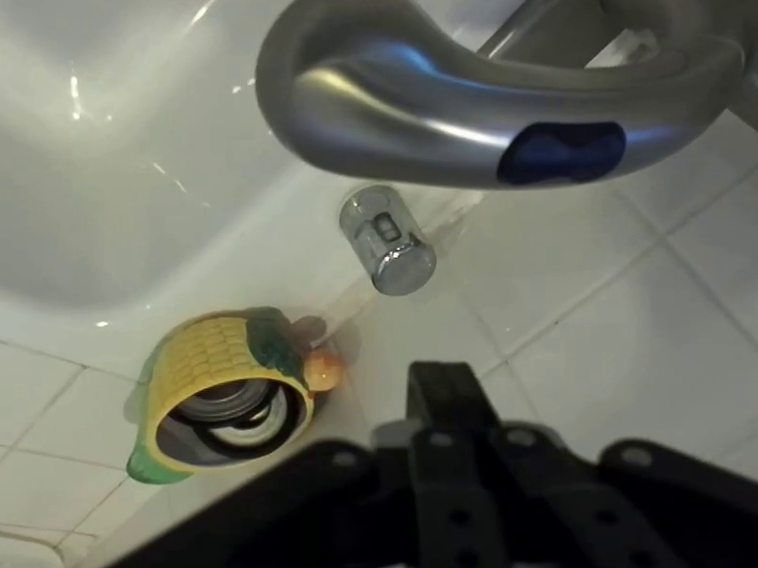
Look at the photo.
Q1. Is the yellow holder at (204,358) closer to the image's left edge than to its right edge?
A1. yes

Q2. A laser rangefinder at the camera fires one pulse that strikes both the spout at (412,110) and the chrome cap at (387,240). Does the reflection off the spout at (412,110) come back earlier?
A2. yes

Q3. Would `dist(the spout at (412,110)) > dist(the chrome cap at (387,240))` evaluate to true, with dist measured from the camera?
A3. no

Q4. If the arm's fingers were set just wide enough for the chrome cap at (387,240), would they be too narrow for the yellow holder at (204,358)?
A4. yes

